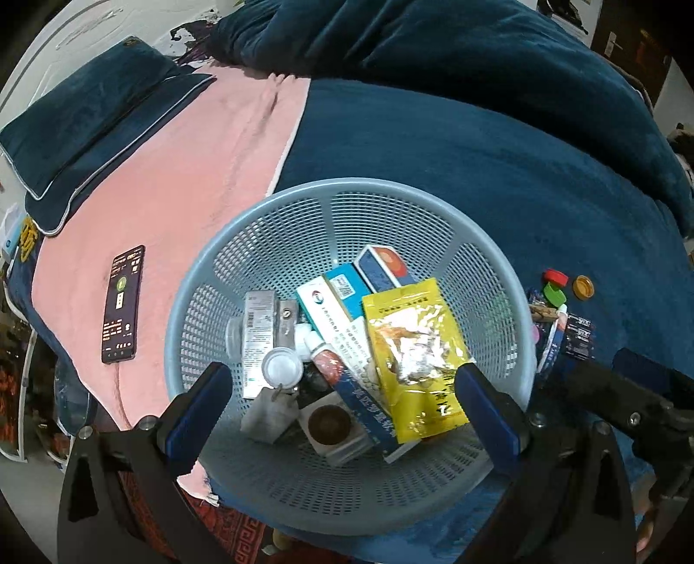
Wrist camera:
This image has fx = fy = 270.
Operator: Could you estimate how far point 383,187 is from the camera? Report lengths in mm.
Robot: 211 mm.
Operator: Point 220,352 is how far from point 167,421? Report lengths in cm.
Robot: 14.2 cm.
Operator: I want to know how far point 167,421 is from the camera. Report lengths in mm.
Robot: 62 mm.
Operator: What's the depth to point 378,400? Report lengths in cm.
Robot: 17.0 cm.
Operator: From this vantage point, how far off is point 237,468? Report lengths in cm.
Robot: 13.3 cm.
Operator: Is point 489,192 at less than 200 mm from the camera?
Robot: Nope.
